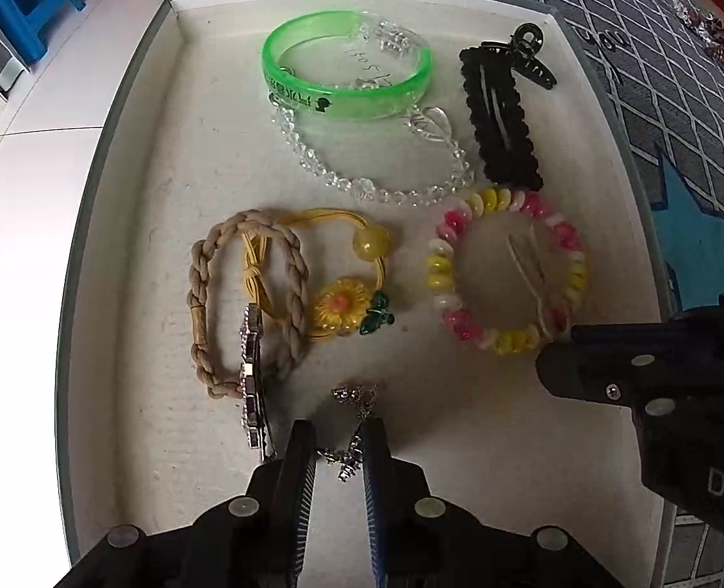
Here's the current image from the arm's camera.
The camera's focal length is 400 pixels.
**If I'm looking through this camera, how far away is the point at (232, 334)? I need it in inches. Tell me briefly.**
I'd estimate 5.1 inches.

**How far does the point at (635, 506) lie from the point of view of this shot? I need it in inches. Tell me briefly.**
4.5 inches, roughly.

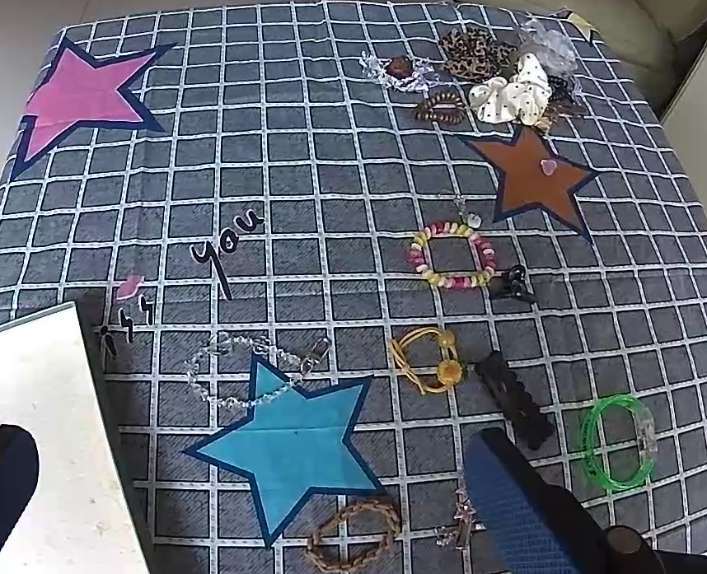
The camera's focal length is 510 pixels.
**If I'm looking through this camera, how far away is the point at (133, 366)? I need it in inches. Tell me briefly.**
I'd estimate 13.4 inches.

**How far does the point at (559, 455) lie from the point of view of this shot? I need it in inches. Tell me briefly.**
13.7 inches, roughly.

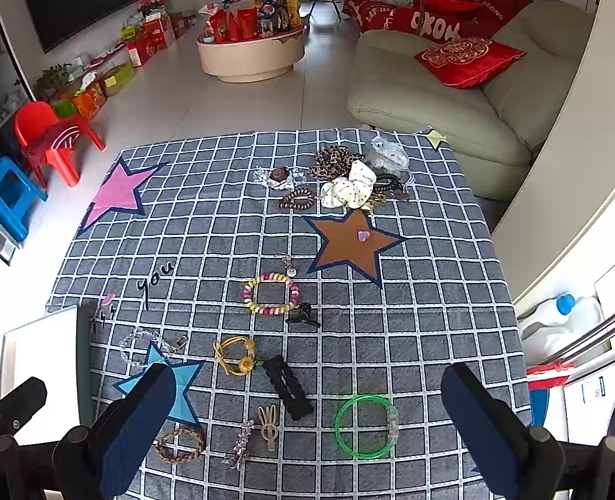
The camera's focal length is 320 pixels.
**If I'm looking through this camera, how far away is the point at (388, 420)? I need it in inches. Tell me briefly.**
I'd estimate 12.3 inches.

**How far does the point at (262, 102) lie from the point of view of this shot? I need it in inches. Tell me briefly.**
70.0 inches, roughly.

